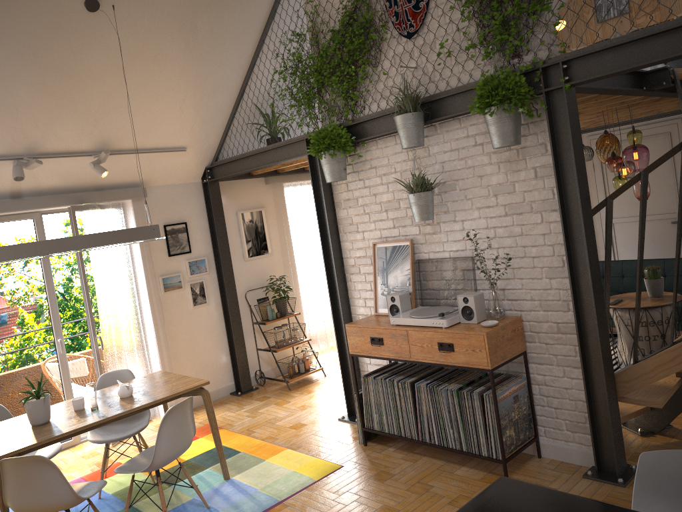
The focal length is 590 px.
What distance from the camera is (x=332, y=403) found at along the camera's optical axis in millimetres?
5695

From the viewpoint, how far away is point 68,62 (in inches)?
179

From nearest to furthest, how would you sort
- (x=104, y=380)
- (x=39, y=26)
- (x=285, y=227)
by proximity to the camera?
1. (x=39, y=26)
2. (x=104, y=380)
3. (x=285, y=227)

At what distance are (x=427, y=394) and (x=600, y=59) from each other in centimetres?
237

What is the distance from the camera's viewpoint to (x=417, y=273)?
14.7 ft

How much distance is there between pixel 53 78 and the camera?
4.59m

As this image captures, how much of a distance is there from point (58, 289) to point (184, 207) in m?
49.5

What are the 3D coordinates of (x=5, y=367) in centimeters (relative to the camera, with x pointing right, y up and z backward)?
(-302, -122, -531)

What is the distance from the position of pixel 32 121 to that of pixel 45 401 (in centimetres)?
226

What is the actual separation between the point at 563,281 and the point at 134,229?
9.85 feet

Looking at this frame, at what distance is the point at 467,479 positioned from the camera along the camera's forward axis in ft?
12.5

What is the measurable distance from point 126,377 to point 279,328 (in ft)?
6.72

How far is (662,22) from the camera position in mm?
6881

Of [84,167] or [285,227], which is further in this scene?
[285,227]

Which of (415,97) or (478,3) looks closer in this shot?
(478,3)

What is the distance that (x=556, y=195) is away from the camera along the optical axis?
365 cm

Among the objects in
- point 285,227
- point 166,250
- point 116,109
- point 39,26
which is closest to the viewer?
point 39,26

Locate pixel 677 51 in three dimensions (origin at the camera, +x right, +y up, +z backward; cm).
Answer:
(172, 92, -303)

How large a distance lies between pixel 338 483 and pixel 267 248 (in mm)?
3460

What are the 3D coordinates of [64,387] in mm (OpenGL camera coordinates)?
(-2624, -1479, -5596)

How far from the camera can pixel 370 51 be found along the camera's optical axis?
4.54 metres

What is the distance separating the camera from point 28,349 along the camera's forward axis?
544 centimetres

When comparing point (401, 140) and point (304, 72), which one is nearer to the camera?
point (401, 140)
